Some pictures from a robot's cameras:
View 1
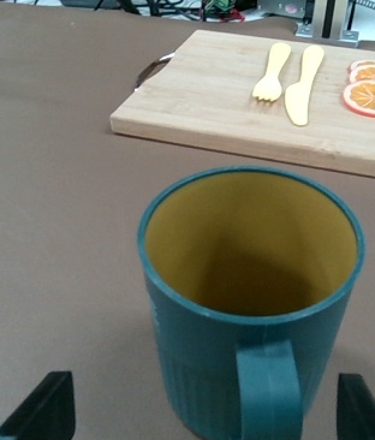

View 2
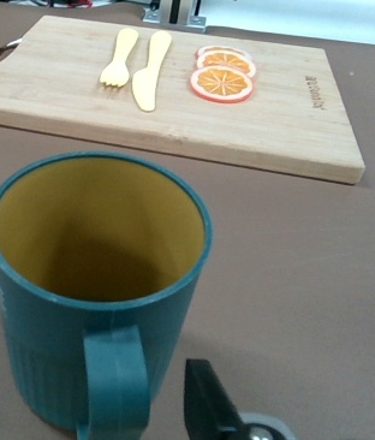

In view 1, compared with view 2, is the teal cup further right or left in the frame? Right
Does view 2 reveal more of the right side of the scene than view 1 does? Yes
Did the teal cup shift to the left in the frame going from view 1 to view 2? Yes
